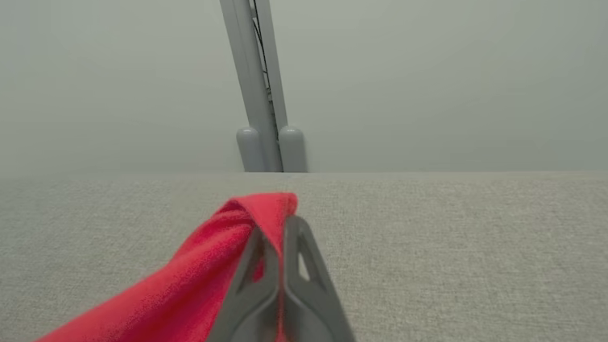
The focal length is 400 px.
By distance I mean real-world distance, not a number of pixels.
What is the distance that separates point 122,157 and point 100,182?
0.414 metres

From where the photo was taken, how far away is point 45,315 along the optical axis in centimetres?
21.1

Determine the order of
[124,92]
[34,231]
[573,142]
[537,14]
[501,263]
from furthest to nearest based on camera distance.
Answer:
[124,92] > [573,142] > [537,14] > [34,231] > [501,263]

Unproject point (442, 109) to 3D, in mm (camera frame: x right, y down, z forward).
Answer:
(192, -86, 577)

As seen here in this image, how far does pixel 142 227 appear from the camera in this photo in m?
0.276

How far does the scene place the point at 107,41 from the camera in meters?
0.590

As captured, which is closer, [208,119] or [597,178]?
[597,178]

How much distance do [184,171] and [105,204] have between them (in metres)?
0.419

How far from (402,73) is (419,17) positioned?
2.93 inches

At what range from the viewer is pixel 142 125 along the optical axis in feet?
2.215

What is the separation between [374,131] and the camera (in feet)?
2.020

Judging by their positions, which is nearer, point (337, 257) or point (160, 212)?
point (337, 257)

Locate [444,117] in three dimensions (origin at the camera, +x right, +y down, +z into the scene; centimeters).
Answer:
(19.7, -7.6, 58.5)

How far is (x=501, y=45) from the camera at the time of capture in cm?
51.4

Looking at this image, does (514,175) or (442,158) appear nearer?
(514,175)

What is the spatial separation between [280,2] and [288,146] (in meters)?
0.218

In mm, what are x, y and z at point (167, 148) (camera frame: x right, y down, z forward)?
(-245, -40, 696)

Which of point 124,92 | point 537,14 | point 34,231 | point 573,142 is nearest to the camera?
point 34,231

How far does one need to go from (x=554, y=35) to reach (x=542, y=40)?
0.044 ft

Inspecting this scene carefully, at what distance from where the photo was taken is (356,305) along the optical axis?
0.202m

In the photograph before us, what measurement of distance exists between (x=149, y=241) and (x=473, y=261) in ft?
0.666

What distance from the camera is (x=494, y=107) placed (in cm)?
56.5

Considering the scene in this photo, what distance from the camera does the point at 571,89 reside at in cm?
53.3
